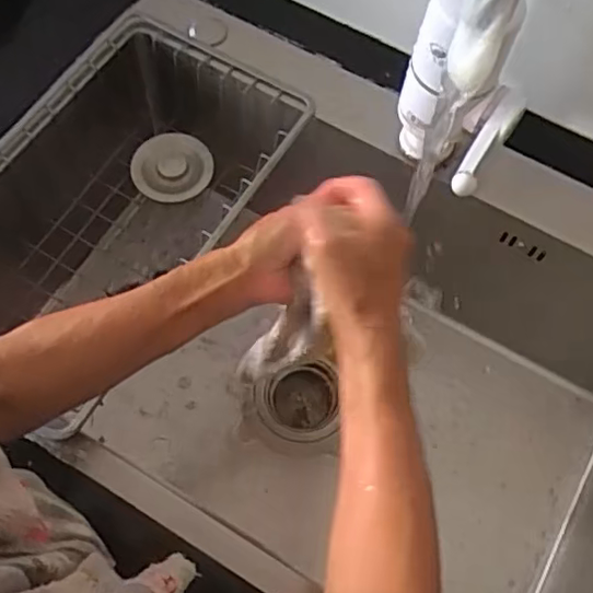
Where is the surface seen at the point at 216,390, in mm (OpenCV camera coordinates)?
(-90, 104, 736)

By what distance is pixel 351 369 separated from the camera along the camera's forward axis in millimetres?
388

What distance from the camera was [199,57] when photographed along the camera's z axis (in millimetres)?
684

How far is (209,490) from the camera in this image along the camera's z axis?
69.8 cm

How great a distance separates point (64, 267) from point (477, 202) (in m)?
0.40

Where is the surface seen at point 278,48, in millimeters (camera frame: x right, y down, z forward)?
(-19, -254, 691)

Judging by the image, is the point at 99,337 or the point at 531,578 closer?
the point at 99,337

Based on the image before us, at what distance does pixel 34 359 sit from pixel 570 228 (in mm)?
460

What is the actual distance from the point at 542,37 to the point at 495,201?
0.15 m

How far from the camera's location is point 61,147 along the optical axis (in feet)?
2.19

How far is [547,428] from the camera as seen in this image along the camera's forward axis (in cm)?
72.5

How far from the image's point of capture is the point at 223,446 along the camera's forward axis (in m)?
0.72

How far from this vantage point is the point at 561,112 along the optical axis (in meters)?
0.64

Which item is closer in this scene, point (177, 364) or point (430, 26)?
point (430, 26)

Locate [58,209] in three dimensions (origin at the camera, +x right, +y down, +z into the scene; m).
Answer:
(-0.245, -0.090, 0.684)

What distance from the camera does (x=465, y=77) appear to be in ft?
1.18

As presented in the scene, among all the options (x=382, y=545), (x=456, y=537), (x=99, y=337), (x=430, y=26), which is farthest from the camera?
(x=456, y=537)

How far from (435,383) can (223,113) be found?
37.4 centimetres

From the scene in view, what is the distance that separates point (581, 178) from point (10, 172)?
1.727 feet

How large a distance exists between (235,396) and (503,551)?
321mm

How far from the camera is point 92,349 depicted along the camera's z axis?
0.45m

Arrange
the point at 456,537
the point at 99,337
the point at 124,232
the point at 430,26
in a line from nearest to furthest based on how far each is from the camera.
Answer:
the point at 99,337, the point at 430,26, the point at 456,537, the point at 124,232

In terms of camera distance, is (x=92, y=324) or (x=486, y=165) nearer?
(x=92, y=324)
